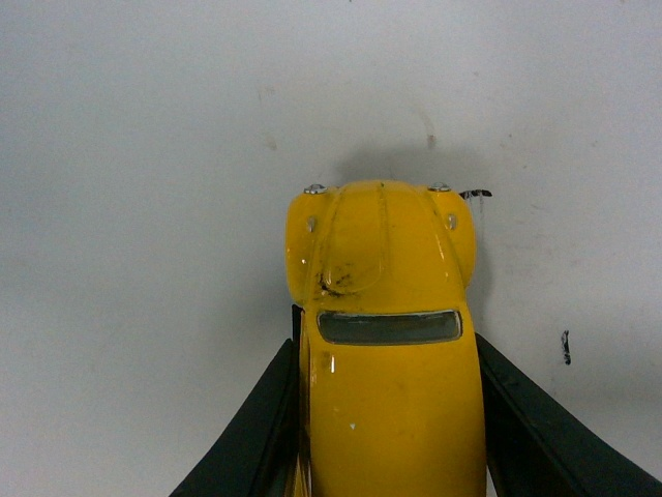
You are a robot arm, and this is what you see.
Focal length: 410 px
For the log: distance between the yellow beetle toy @ (385, 343) and the spot at pixel (540, 105) (millimetres)?
Answer:
101
Find the distance between the yellow beetle toy @ (385, 343) and the camera. [millimetres]
Answer:
80
Please tell me the depth of the spot at pixel (483, 366) as seen from the camera. [millimetres]
Answer:
83
